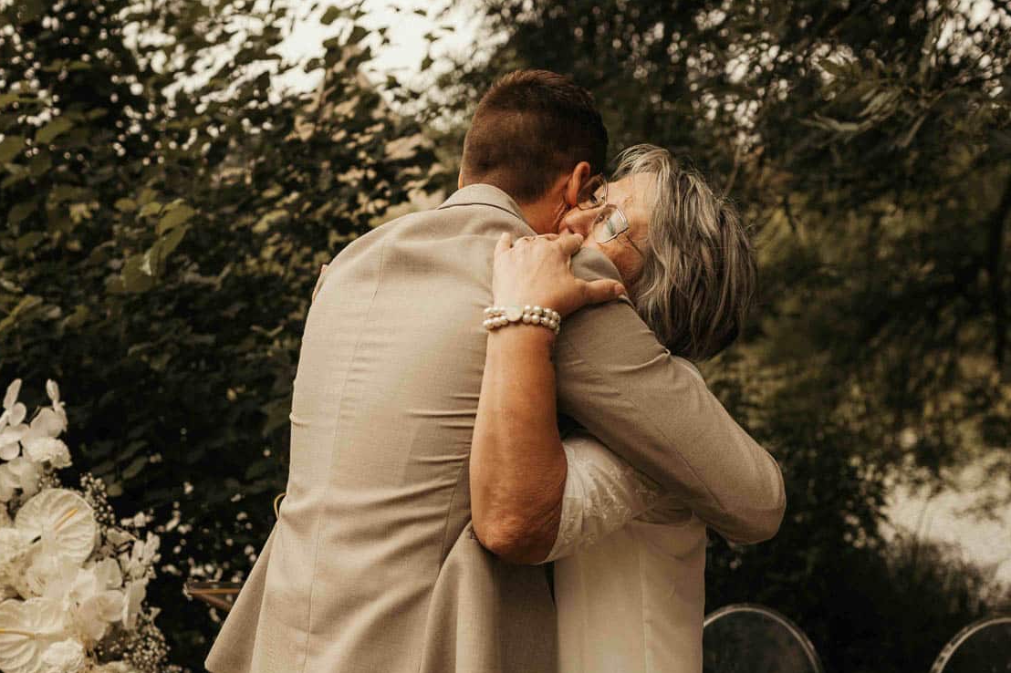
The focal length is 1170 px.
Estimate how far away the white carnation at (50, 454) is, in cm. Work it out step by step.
Edges: (25, 449), (70, 455)
Physical size ≈ 9.6 cm
Apparent size = √((70 − 25)² + (455 − 449)²) = 45 px
Distance from the camera = focal length × physical size / apparent size = 1170 × 9.6 / 45 = 249.6 cm
